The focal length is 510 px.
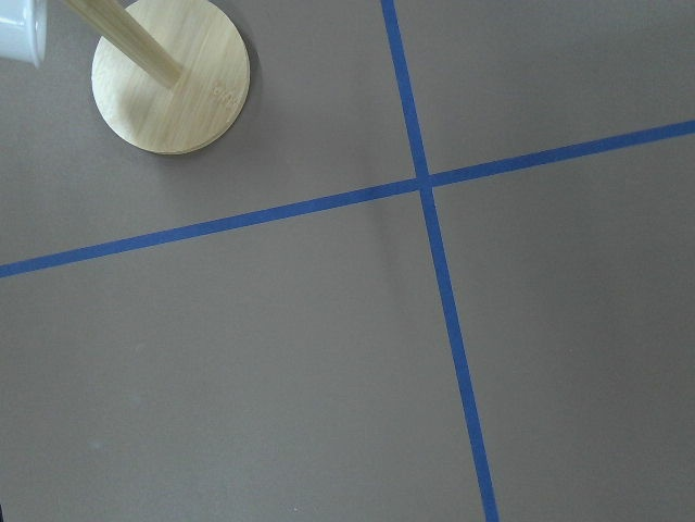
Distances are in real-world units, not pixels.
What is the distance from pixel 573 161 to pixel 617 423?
20.4cm

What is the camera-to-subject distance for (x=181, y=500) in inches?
16.26

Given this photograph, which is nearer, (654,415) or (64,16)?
(654,415)

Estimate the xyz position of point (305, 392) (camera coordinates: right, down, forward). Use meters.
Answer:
(-0.034, 0.103, 0.405)

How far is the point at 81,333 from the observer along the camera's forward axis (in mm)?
421

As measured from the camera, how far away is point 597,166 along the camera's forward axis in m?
0.39

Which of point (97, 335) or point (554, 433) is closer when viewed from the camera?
point (554, 433)

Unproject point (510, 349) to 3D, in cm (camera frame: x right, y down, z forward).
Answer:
(12.7, 6.7, 39.3)

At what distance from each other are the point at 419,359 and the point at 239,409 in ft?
0.50

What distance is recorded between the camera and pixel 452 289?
0.40 meters

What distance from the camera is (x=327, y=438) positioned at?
403 mm

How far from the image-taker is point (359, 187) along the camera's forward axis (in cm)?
40.3

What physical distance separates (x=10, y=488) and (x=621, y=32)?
0.62 meters

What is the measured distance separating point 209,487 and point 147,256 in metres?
0.20

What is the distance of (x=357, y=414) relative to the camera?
0.40 metres

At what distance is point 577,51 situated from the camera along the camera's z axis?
1.280 ft

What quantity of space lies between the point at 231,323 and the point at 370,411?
0.434 ft

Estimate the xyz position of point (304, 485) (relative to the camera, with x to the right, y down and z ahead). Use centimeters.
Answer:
(-3.5, 17.7, 40.5)

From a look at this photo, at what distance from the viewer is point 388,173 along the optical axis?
401 millimetres

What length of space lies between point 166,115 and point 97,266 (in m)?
0.14
